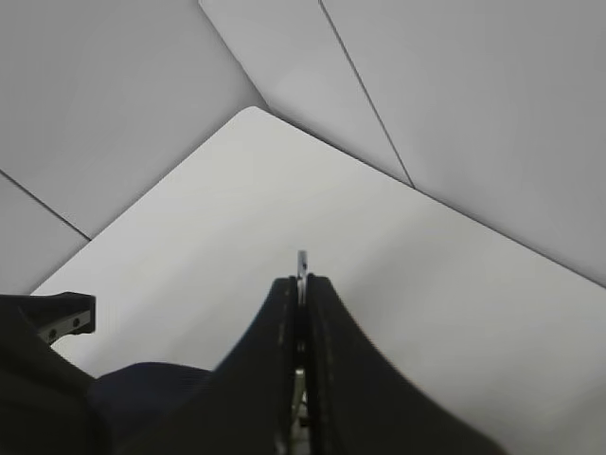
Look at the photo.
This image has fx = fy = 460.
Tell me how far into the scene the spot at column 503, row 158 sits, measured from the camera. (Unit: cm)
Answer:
~29.0 cm
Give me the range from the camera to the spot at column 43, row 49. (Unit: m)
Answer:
~0.607 m
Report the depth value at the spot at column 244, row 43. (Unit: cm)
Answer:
~60.7 cm
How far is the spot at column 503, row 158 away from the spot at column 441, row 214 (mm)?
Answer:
~120 mm
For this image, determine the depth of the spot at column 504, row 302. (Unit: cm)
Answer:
~32.4 cm
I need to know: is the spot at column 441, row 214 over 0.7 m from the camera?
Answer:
No
